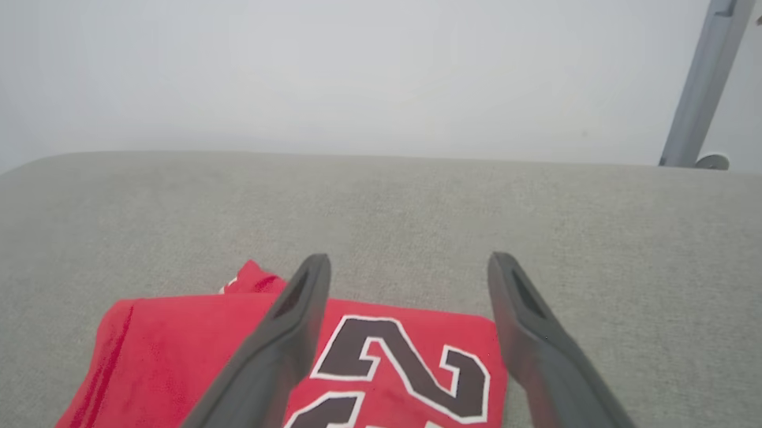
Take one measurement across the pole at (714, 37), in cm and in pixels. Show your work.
Physical span ≈ 4.9 cm
Endpoints: (700, 33), (739, 45)
Span in the image = √((739 − 700)² + (45 − 33)²) = 41 px
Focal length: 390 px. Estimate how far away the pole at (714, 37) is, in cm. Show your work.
Distance from the camera = focal length × physical span ÷ span in the image = 390 × 4.9 ÷ 41 = 46.6 cm
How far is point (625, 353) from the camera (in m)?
0.218
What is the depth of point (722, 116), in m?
0.495
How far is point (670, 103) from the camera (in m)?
0.499
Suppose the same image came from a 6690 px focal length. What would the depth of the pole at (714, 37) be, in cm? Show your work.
Distance from the camera = focal length × physical span ÷ span in the image = 6690 × 4.9 ÷ 41 = 799.5 cm
